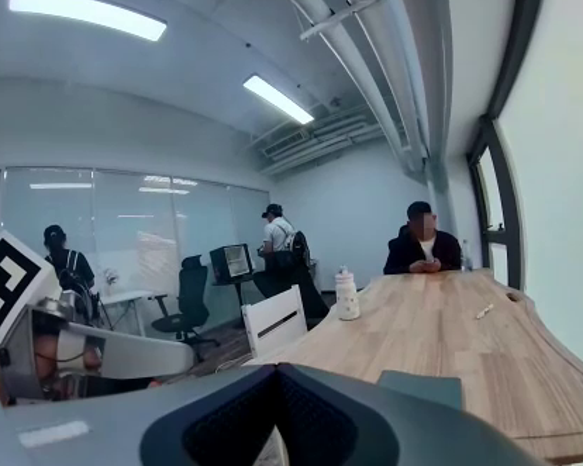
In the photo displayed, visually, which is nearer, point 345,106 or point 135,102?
point 135,102

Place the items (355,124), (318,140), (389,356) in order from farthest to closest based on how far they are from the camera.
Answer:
(318,140) > (355,124) > (389,356)

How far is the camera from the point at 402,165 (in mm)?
2815

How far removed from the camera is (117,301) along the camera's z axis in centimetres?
160.4

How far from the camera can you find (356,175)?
11.890ft

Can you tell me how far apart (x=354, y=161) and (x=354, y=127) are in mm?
625

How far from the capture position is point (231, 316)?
3113 millimetres

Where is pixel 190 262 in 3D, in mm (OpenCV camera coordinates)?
(-1236, 347, 2415)

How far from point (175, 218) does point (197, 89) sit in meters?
1.85

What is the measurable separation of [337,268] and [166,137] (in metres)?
3.57

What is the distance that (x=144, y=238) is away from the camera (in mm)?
2374

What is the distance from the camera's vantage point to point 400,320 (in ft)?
2.02

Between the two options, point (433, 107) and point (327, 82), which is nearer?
point (433, 107)

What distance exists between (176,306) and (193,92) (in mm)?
2998

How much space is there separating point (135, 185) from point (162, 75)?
1458 mm

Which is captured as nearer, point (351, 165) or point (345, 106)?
point (345, 106)

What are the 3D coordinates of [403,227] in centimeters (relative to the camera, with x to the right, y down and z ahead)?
(97.1, -6.3, 174.6)

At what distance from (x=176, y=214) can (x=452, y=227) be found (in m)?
3.63

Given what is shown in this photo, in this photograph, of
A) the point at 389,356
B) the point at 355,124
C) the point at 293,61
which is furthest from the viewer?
the point at 355,124

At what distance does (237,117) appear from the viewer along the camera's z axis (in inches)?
130.48

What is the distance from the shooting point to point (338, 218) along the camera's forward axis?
3.81 meters

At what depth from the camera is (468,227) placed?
74.66 inches

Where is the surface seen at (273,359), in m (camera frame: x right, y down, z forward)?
(-0.043, 0.329, 0.491)
